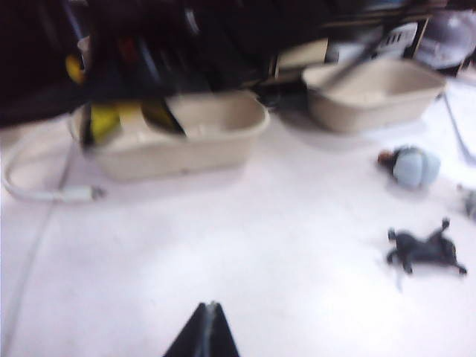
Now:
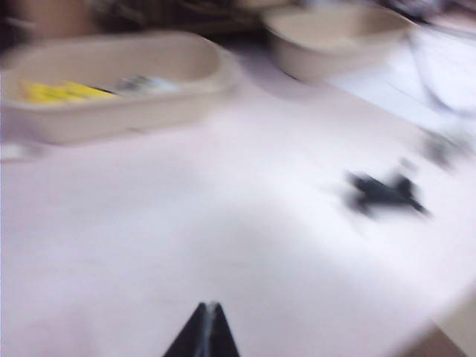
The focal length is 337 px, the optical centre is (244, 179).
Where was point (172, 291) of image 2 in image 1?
hidden
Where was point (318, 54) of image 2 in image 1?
[355, 111]
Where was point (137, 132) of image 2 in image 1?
[184, 174]
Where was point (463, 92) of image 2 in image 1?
out of view
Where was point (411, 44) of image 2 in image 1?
[447, 104]
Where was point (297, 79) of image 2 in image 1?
[333, 132]
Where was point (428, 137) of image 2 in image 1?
[463, 195]
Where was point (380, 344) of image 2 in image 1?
out of view
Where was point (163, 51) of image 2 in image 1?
[213, 103]
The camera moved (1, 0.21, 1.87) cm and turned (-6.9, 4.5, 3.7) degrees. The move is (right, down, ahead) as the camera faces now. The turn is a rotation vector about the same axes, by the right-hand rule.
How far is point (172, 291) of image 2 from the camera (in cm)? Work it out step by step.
In image 1: hidden, so can't triangulate
Estimated depth ≈ 19.4 cm
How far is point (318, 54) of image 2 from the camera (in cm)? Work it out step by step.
In image 1: (355, 111)
Lens distortion: small
With the camera's turn undone = (355, 111) rotated by (6.9, -4.5, -3.7) degrees = (324, 63)
Shift in y = 63 - 54 = 9 px, too small to triangulate
Estimated depth ≈ 34.7 cm
